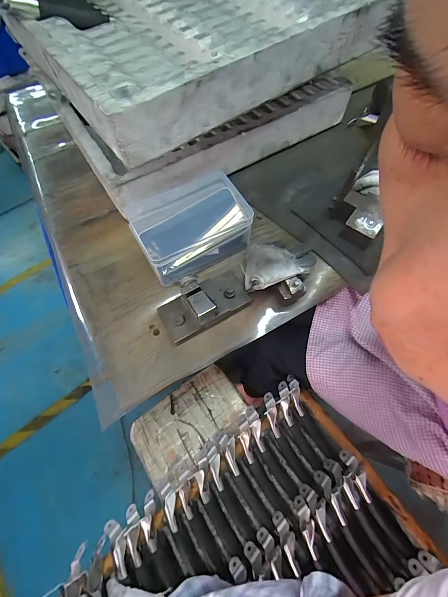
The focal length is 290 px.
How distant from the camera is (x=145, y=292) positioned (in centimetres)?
47.3

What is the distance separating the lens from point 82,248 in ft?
1.674

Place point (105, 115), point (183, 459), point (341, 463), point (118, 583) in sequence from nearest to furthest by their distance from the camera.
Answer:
point (105, 115) → point (118, 583) → point (341, 463) → point (183, 459)

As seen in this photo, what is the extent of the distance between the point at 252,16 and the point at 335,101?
0.230m

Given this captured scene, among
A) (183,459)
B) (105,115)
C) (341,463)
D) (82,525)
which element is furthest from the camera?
(82,525)

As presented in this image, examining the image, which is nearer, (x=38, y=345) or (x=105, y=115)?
(x=105, y=115)

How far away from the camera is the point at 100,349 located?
1.409ft

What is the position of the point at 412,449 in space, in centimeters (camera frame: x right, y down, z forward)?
(29.3, 23.1, 47.8)

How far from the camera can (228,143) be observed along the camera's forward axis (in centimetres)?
50.5

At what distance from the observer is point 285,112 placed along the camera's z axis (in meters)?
0.539

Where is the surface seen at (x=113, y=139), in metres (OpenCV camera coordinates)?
(-0.143, -0.207, 0.360)

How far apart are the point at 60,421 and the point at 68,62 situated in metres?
1.146

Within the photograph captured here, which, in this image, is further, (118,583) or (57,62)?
(118,583)

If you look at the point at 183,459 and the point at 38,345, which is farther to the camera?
the point at 38,345

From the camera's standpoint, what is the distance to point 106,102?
32.9 centimetres

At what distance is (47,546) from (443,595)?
117.9 cm

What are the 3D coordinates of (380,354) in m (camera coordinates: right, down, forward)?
(0.263, 0.092, 0.504)

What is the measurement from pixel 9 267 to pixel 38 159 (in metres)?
1.173

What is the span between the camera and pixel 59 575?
0.942 m

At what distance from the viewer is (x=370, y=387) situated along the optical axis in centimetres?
50.0

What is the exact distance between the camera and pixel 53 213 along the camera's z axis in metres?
0.543

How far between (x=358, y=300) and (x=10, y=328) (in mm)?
1391

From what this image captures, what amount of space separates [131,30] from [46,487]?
51.30 inches
